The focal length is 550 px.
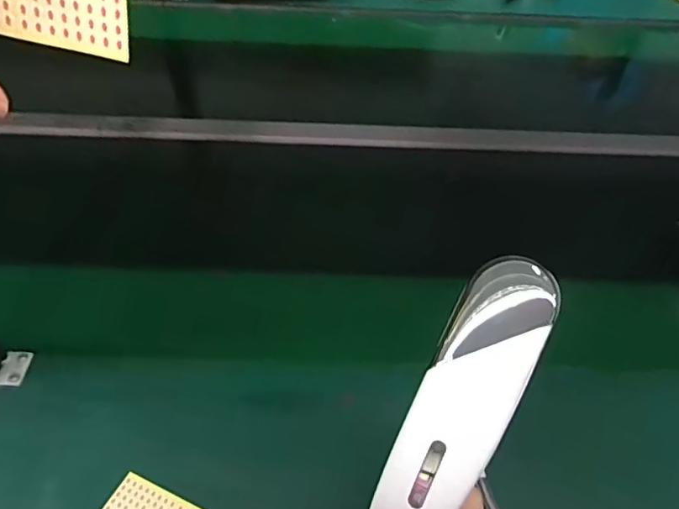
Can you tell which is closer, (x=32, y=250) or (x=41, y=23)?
(x=41, y=23)

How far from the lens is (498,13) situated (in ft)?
3.92

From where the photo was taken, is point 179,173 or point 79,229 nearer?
point 79,229

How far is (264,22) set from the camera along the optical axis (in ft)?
3.95

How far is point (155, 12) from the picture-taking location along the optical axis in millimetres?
1183

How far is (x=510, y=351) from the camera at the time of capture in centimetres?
29.2

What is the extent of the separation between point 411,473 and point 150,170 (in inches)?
24.32

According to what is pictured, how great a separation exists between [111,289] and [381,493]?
1.790 feet

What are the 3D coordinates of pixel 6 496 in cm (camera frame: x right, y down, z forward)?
(-30.1, 22.0, 48.4)

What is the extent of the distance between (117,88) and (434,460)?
120.4 cm

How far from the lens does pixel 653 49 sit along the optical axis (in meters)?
1.30

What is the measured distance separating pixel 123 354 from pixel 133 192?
217 mm

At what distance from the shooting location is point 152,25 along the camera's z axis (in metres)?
1.20

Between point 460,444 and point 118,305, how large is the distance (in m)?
0.58

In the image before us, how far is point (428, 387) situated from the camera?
0.30 meters

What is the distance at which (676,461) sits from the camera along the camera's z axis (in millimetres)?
524

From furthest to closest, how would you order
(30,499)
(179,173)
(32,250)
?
(179,173), (32,250), (30,499)

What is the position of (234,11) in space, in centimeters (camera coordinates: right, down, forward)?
(-21.4, -49.3, 119.6)

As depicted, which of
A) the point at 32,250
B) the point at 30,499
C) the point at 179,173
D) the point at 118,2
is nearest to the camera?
the point at 118,2

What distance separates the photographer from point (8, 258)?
727mm

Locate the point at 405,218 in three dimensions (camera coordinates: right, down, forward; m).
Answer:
(0.175, -0.088, 1.470)

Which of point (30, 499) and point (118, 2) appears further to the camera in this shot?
point (30, 499)

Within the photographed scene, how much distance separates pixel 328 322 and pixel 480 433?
0.51m
